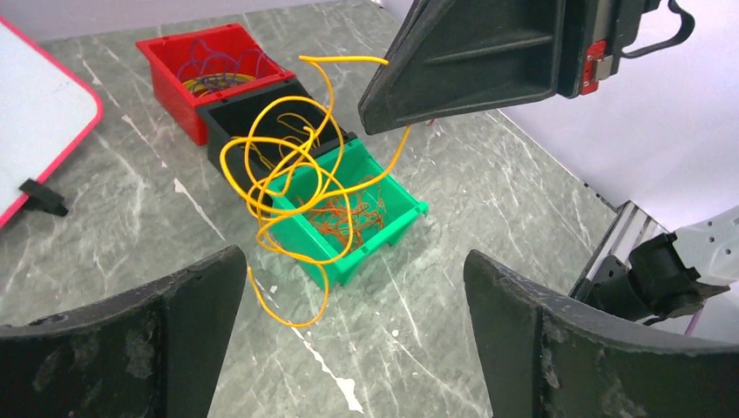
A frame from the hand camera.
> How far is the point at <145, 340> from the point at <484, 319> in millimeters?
96
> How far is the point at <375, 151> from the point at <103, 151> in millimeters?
347
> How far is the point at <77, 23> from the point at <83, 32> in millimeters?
13
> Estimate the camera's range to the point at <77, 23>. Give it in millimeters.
498
